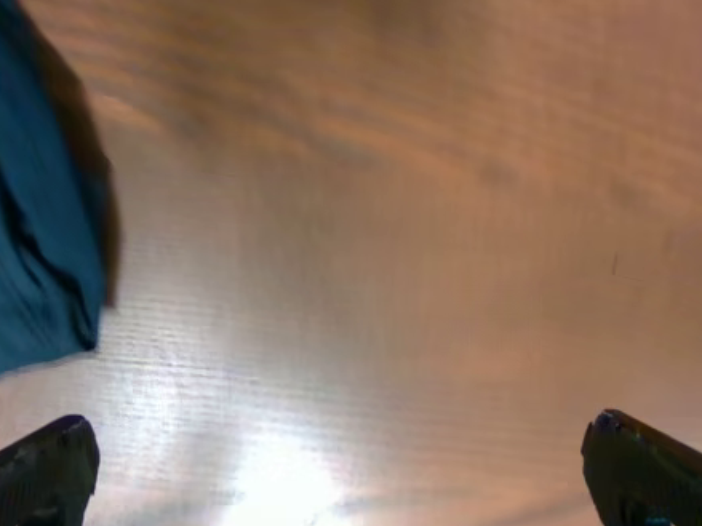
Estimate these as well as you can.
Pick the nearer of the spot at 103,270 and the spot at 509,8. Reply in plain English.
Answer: Measured from the camera, the closer of the spot at 103,270 and the spot at 509,8 is the spot at 103,270.
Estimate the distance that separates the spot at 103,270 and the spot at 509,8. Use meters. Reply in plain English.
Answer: The spot at 103,270 and the spot at 509,8 sit about 0.239 m from each other.
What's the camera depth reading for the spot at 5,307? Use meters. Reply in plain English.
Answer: Seen from the camera, the spot at 5,307 lies at a depth of 0.201 m.
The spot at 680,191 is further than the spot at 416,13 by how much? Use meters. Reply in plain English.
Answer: With the spot at 416,13 set to zero depth, the spot at 680,191 sits at 0.053 m.
